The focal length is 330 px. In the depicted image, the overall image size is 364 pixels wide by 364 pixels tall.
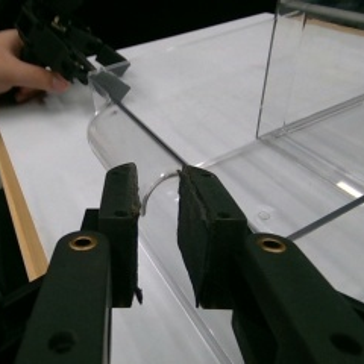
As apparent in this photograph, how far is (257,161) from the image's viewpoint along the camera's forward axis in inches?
11.33

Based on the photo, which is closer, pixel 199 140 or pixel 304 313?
pixel 304 313

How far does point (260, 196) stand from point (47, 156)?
18.9 centimetres

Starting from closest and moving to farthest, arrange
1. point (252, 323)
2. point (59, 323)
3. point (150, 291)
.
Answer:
point (59, 323)
point (252, 323)
point (150, 291)

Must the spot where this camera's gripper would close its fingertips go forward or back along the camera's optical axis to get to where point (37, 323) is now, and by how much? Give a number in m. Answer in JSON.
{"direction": "back", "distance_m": 0.065}

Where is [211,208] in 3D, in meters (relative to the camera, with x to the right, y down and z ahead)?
(0.007, 0.006, 0.081)

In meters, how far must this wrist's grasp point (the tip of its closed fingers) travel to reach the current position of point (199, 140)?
0.205

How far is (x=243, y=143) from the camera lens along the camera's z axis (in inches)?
12.09

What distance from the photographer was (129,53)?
0.501 meters

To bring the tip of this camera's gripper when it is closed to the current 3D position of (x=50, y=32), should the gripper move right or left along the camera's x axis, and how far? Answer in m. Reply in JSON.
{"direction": "left", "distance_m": 0.119}

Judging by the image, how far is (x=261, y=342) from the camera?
0.220 ft

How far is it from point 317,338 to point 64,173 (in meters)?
0.256

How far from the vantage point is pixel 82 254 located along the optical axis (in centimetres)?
6.6

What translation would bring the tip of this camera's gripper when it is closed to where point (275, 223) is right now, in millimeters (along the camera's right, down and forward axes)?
(71, 22, 123)

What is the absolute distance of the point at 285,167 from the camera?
28.4cm

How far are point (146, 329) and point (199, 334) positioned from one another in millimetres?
28

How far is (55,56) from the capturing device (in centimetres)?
31.2

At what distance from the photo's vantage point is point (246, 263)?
0.239ft

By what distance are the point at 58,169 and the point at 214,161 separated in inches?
5.36

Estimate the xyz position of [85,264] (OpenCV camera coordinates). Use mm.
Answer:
(-19, 16, 63)

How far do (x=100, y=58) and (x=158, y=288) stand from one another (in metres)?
0.312

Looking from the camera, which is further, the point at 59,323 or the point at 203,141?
the point at 203,141

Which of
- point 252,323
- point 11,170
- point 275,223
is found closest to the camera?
point 252,323

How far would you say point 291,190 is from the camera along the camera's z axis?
0.862 ft

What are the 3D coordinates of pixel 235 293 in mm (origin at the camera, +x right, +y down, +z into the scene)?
(12, 26, 79)

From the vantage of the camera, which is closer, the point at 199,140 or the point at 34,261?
the point at 34,261
